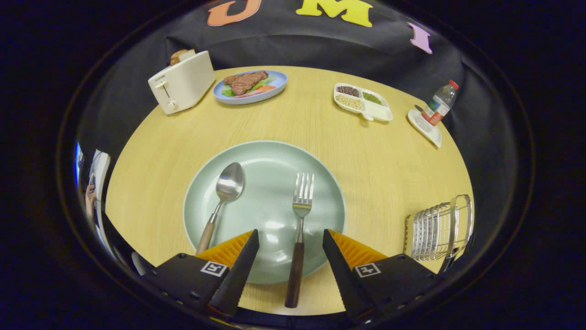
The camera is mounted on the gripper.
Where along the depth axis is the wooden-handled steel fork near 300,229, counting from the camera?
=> Roughly 15.5 centimetres
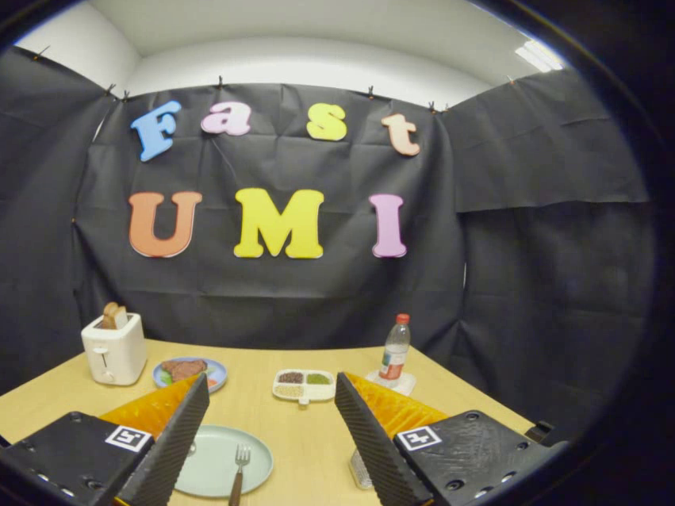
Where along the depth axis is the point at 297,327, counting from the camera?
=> Roughly 98.3 centimetres
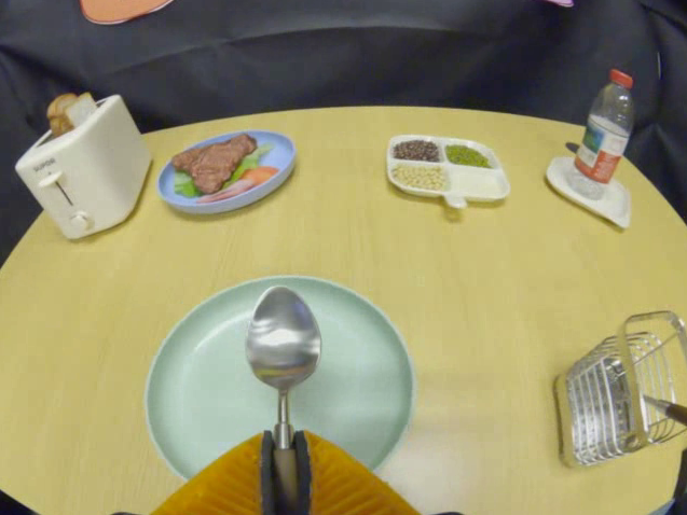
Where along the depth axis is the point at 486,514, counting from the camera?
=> Roughly 15.8 centimetres
